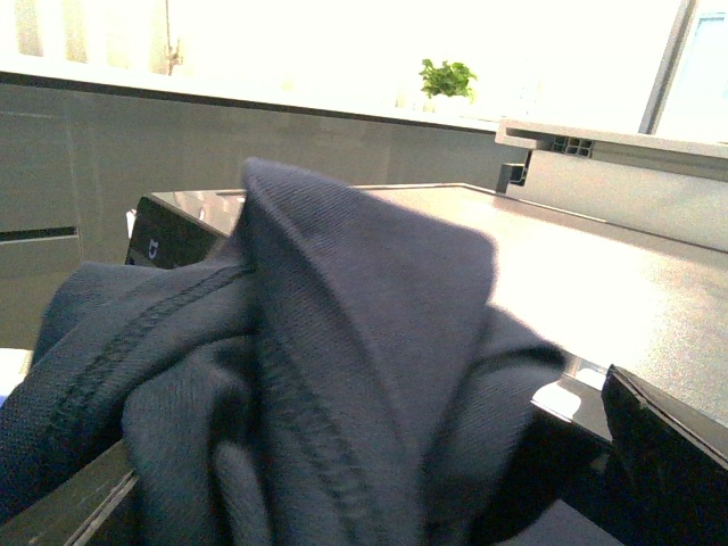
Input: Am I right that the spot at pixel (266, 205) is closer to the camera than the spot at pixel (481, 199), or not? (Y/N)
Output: Y
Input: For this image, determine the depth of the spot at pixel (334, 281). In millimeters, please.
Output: 87mm
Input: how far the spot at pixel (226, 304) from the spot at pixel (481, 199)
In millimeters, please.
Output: 671mm
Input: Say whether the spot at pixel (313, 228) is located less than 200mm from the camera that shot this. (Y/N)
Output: Y
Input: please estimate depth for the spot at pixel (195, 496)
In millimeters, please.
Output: 74mm
